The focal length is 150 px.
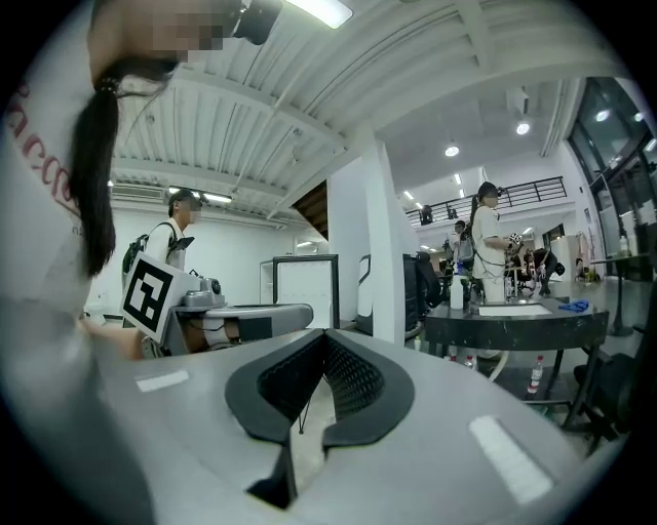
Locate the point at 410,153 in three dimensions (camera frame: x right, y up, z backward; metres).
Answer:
(3.027, 3.961, -4.720)

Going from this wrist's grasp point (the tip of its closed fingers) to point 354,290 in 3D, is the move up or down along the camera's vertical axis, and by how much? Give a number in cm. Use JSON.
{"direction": "down", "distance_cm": 39.0}

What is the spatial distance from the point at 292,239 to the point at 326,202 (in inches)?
83.97

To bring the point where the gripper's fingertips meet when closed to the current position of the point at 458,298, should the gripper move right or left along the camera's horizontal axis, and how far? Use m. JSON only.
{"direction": "right", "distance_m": 0.794}

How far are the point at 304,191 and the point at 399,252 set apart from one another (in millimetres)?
2065

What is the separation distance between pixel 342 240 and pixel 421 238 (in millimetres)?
5535

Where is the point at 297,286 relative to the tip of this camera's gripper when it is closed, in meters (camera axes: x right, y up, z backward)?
(-0.174, -0.103, -0.759)

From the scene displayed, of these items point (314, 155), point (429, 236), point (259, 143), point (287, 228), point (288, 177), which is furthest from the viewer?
point (429, 236)

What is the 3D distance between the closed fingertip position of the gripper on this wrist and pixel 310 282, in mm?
757

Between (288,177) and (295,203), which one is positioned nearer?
(288,177)

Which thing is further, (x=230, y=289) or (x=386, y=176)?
(x=230, y=289)

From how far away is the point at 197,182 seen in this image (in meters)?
2.227

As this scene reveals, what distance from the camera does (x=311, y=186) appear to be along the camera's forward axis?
2.471m

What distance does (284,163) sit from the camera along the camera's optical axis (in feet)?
7.137

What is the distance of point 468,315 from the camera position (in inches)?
24.09

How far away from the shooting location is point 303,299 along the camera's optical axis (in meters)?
0.849

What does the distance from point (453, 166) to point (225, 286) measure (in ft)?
29.487

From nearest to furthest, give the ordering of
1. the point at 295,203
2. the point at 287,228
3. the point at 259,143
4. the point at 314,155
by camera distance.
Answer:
the point at 259,143 → the point at 314,155 → the point at 295,203 → the point at 287,228

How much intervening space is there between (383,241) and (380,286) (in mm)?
384

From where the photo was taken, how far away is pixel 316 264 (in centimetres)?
85.8

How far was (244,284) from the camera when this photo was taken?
3725mm

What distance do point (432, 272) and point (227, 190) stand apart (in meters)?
3.987

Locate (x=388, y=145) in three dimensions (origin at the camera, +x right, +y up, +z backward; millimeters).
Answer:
(2085, 4001, -4495)

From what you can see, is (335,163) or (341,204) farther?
(341,204)

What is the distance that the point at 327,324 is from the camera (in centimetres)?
79.5

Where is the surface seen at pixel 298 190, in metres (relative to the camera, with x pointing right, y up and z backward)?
(-0.544, 1.230, -2.588)

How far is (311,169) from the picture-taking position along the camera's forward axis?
2.190m
